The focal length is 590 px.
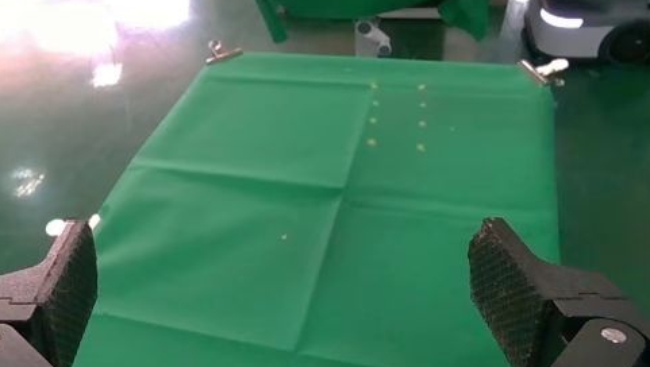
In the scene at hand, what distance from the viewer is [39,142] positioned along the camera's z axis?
1.728m

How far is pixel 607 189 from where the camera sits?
4.963 ft

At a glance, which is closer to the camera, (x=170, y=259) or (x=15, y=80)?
(x=170, y=259)

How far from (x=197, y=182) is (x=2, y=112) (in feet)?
4.752

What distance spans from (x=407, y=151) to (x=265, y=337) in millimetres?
344

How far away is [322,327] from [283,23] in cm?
104.3

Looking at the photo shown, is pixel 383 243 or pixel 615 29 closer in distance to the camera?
pixel 383 243

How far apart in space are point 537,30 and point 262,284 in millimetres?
1741

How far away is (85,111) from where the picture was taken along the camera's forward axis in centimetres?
185.2

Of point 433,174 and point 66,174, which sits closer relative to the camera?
point 433,174

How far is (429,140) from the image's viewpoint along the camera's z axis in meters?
0.823

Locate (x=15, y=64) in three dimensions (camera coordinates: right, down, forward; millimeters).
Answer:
(-1150, -449, 2068)

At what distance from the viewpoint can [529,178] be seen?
0.773 meters

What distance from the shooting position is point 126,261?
2.068ft

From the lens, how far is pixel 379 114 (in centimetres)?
86.6

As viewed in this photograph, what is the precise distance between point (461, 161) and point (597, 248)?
28.49 inches

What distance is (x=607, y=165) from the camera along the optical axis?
1.585m

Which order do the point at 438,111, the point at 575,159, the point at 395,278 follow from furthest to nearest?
1. the point at 575,159
2. the point at 438,111
3. the point at 395,278

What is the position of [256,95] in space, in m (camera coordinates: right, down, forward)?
(-0.107, -0.134, 0.892)

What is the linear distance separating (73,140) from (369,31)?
94.4 centimetres

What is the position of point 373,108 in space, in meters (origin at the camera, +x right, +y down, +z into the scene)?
(0.067, -0.108, 0.878)

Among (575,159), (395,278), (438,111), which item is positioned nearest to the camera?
(395,278)

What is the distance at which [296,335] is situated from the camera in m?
0.578
